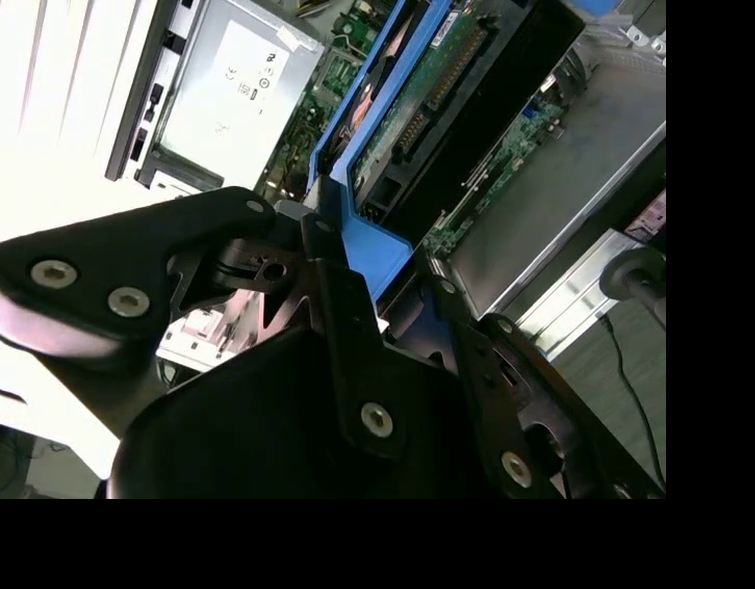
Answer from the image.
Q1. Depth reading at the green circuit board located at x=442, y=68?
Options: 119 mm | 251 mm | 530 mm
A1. 119 mm

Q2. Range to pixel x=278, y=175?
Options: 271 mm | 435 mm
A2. 435 mm

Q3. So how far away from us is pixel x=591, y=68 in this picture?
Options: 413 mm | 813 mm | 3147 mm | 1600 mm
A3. 413 mm

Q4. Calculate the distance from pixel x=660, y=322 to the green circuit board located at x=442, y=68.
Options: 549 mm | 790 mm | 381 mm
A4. 549 mm

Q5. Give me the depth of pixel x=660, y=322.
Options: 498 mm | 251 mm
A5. 498 mm

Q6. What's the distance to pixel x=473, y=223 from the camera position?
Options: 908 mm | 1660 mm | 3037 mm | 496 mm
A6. 496 mm

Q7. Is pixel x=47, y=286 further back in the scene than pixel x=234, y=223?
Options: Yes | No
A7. No

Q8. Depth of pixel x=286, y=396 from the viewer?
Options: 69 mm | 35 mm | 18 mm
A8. 69 mm

